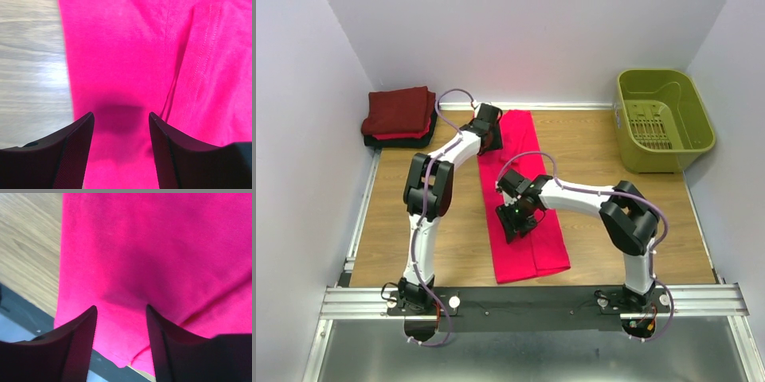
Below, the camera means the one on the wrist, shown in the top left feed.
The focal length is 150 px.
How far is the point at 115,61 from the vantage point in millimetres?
162

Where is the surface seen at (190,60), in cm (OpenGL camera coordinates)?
(6.9, 4.0, -16.7)

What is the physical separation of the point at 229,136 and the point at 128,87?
0.137 meters

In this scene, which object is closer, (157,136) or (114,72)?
(157,136)

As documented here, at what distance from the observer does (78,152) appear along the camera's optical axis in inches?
3.99

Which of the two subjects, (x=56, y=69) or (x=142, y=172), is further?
(x=142, y=172)

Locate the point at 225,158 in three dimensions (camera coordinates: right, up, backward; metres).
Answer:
(0.025, -0.016, -0.039)

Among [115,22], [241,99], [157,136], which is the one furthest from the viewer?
[241,99]

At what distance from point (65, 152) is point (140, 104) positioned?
0.102m

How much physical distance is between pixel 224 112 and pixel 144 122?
9.4 cm

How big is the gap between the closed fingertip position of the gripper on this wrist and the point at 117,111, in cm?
2.2

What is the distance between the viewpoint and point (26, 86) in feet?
0.524

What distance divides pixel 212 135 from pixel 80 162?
0.501 ft

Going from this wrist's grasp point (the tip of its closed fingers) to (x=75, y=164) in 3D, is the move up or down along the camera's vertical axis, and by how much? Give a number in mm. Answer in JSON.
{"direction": "down", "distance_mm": 26}

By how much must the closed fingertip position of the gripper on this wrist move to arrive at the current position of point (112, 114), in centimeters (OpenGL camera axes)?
(-1.0, -0.3, -2.1)

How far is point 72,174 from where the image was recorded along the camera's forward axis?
91 mm

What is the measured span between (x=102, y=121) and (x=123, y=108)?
0.092 feet

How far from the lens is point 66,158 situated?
8.1 centimetres

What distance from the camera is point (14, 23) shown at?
0.149 metres

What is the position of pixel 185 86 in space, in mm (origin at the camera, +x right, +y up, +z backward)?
(65, 11, -171)

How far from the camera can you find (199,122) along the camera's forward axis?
0.179 m

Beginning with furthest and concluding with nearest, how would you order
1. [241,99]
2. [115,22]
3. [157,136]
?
[241,99], [115,22], [157,136]

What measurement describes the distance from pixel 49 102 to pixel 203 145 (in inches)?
6.01

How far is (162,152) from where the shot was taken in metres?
0.093

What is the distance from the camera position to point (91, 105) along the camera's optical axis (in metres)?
0.167

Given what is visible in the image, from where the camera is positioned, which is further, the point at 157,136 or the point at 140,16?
the point at 140,16

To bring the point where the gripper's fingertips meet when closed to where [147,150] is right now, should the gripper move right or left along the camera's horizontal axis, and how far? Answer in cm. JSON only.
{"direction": "right", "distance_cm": 3.0}
